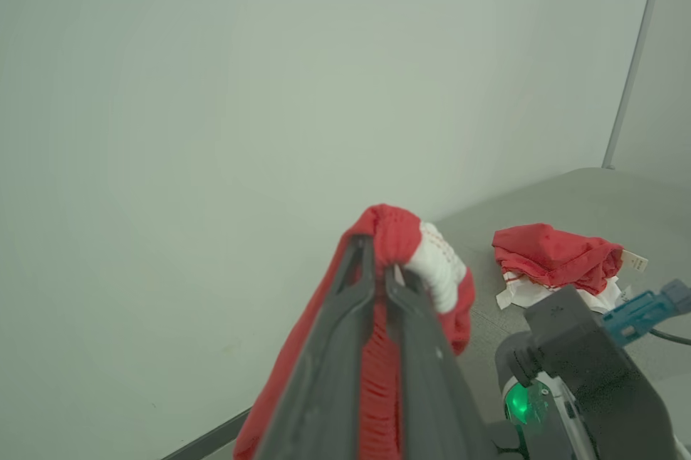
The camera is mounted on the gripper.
Determine the physical width of the red garment @ 561,258. [metres] Roughly is fine. Return JSON.
Answer:
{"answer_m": 0.08}
From the camera, how far is the red garment @ 561,258, in metres? Roughly is fine. Return JSON.
Answer:
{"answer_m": 0.45}
